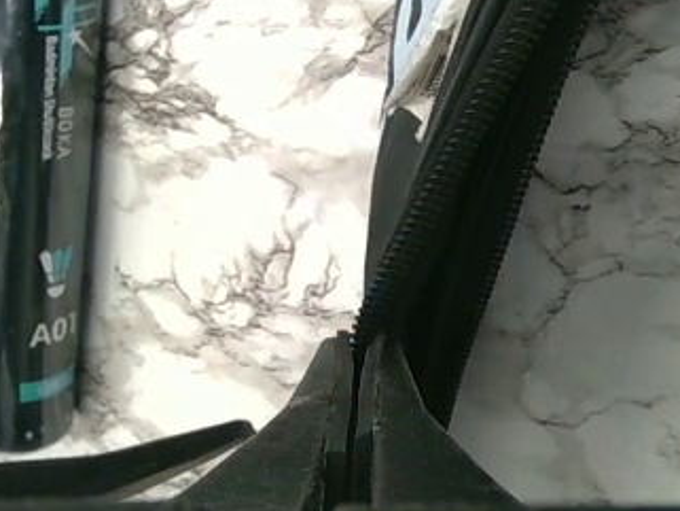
From this vantage point, how far off is the point at column 609, row 18, in inches?
=> Approx. 10.5 in
From this vantage point, how far off is the point at column 303, row 155, in inches?
=> Approx. 14.5 in
From this vantage point, how far off is the point at column 20, row 179, in inches?
=> Approx. 17.3 in
